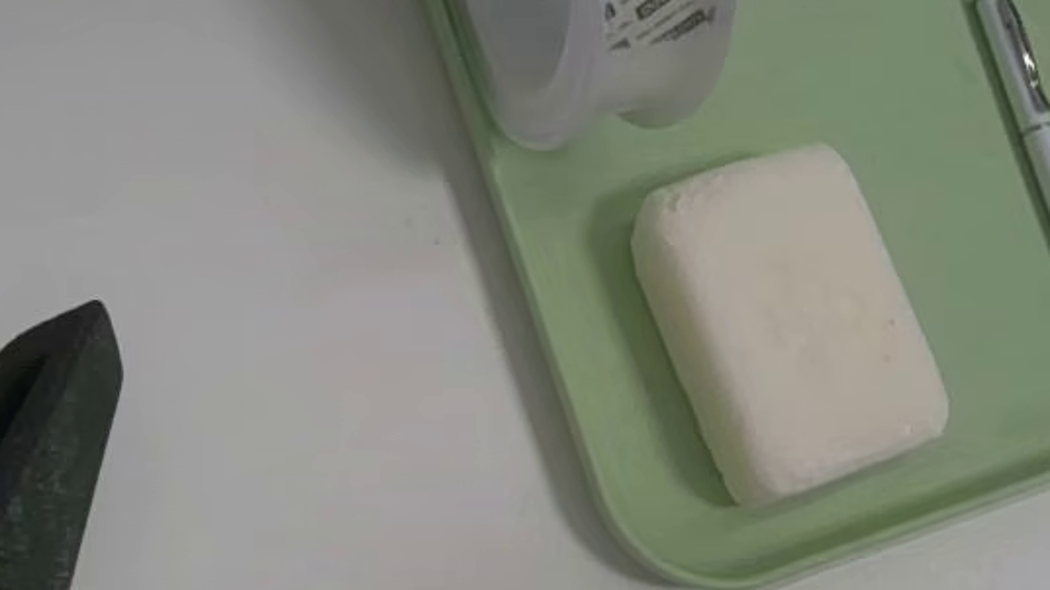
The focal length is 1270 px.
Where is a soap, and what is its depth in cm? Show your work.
Position in the image: (788, 324)
Edge pixels: (724, 167), (848, 472)
Size in the image = sqrt((848 - 724)^2 + (472 - 167)^2) = 329 px
True size ≈ 8.3 cm
Distance from the camera = focal length * true size / size in the image = 1270 * 8.3 / 329 = 32.0 cm
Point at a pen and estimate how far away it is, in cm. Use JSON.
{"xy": [1005, 30], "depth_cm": 38.2}
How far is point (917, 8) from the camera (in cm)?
38.4
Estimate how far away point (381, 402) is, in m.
0.322
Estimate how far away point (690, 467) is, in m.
0.332
